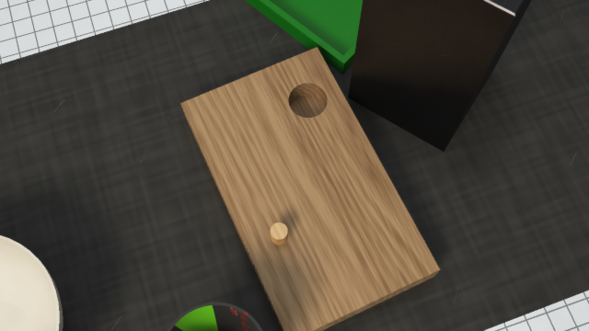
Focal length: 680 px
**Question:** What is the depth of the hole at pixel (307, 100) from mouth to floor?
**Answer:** 20 mm

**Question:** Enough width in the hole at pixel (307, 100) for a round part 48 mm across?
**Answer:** no

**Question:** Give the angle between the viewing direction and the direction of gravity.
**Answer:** 21°

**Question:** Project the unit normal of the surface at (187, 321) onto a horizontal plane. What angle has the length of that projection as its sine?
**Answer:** 83°

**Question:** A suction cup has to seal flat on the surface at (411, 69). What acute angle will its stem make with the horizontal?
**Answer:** 0°

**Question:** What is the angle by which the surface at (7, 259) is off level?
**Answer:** 59°

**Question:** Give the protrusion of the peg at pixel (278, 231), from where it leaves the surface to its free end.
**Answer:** 14 mm

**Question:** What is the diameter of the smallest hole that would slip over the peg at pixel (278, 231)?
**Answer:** 11 mm

